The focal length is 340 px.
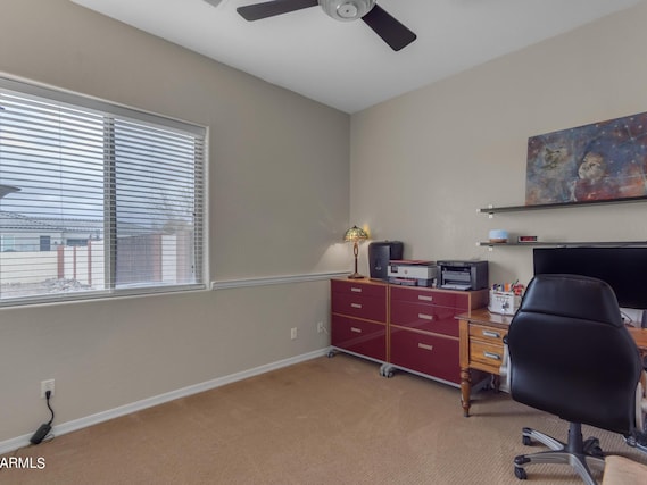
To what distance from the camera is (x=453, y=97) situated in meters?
3.19

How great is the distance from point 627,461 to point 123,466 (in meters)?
2.31

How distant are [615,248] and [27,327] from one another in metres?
3.70

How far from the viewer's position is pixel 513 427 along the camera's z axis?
2.25 meters

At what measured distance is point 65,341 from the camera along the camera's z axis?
2224mm

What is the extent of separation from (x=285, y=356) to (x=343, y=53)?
2828mm

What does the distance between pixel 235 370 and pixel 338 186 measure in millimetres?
2247

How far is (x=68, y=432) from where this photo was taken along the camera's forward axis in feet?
7.26

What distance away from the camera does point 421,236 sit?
11.3 feet

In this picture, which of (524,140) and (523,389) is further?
(524,140)

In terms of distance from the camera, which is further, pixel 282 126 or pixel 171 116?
pixel 282 126

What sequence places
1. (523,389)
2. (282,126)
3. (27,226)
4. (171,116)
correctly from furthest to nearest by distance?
(282,126)
(171,116)
(27,226)
(523,389)

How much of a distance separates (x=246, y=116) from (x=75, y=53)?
1286 millimetres

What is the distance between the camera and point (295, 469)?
1849 millimetres

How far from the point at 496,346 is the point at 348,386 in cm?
126

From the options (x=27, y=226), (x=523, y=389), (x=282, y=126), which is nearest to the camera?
(x=523, y=389)

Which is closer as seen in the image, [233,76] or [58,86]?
[58,86]

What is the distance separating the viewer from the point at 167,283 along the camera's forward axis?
2.74 m

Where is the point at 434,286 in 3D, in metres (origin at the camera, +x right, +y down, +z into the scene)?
(0.99, 0.39, 3.00)

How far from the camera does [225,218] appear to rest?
3.01m

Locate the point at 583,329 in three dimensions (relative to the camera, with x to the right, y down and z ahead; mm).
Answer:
(1167, 392, 1508)

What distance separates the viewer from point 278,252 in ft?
11.2

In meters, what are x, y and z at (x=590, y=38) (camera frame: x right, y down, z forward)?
(1.91, -1.46, 2.41)
